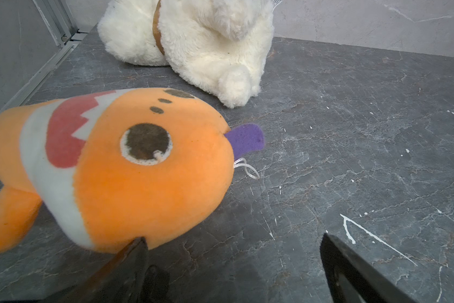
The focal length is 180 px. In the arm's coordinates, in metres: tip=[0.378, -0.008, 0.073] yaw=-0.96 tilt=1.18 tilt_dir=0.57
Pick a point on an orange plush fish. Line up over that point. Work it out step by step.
Orange plush fish: at (133, 166)
Where the gripper would land: (226, 270)
Gap right in the image ≈ -0.053 m
Gap up in the image ≈ 0.027 m
Image right, in the arm's axes = (cos(yaw), sin(yaw)) = (cos(-0.96), sin(-0.96)) = (0.574, -0.819)
Image up, in the arm's axes = (-sin(yaw), cos(yaw)) = (0.819, 0.574)
Move = gap right * image right + gap up * image up = -0.053 * (0.574, -0.819) + 0.027 * (0.819, 0.574) = (-0.008, 0.059) m
Goal = tip + move = (0.378, -0.008) + (-0.008, 0.059) = (0.370, 0.051) m
Length of the move = sqrt((-0.008)^2 + 0.059^2) = 0.060 m
Lined up before the move (within 0.02 m)? 0.060 >= 0.02, so no
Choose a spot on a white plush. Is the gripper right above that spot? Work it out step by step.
White plush: at (206, 42)
Where the gripper would land: (226, 270)
Gap right in the image ≈ -0.034 m
Gap up in the image ≈ 0.194 m
Image right, in the arm's axes = (cos(yaw), sin(yaw)) = (cos(-0.96), sin(-0.96)) = (0.574, -0.819)
Image up, in the arm's axes = (-sin(yaw), cos(yaw)) = (0.819, 0.574)
Move = gap right * image right + gap up * image up = -0.034 * (0.574, -0.819) + 0.194 * (0.819, 0.574) = (0.139, 0.139) m
Goal = tip + move = (0.378, -0.008) + (0.139, 0.139) = (0.517, 0.131) m
Length of the move = sqrt(0.139^2 + 0.139^2) = 0.197 m
Lined up (within 0.02 m)? 0.197 >= 0.02, so no
